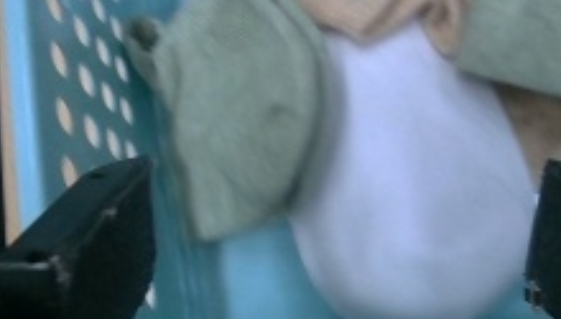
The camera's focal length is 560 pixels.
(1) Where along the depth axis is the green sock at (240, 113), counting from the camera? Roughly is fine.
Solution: ~0.17 m.
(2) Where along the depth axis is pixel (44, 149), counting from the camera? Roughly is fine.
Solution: ~0.12 m.
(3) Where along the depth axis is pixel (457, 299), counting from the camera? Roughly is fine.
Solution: ~0.17 m.
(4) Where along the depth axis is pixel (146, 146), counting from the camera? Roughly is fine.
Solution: ~0.20 m.
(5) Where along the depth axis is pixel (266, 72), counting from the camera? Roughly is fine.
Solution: ~0.16 m.
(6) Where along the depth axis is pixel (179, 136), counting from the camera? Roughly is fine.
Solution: ~0.18 m.
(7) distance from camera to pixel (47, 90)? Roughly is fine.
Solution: ~0.13 m.
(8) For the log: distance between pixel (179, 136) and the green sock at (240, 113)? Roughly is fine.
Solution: ~0.03 m.
